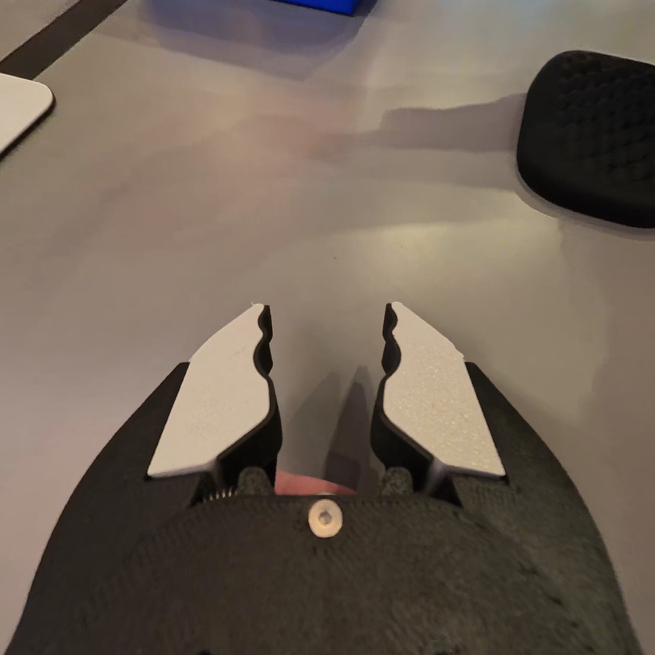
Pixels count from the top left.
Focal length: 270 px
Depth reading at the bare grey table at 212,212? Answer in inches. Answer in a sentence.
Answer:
The camera sees the bare grey table at 212,212 at a depth of 8.0 inches.
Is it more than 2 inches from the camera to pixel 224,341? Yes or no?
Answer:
Yes
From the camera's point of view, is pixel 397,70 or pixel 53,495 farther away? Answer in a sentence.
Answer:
Measured from the camera, the farther of pixel 53,495 and pixel 397,70 is pixel 397,70.
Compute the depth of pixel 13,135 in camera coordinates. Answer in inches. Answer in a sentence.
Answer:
In this image, the depth of pixel 13,135 is roughly 8.7 inches.
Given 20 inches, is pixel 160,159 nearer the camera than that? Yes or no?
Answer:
Yes
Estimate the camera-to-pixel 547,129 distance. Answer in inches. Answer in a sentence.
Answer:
The distance from the camera to pixel 547,129 is 8.4 inches.
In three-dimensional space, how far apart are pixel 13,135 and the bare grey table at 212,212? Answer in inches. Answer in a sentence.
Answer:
A string stretched from pixel 13,135 to the bare grey table at 212,212 would measure 7.2 inches.
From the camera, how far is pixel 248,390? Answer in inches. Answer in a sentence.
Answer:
In camera coordinates, pixel 248,390 has a depth of 3.1 inches.
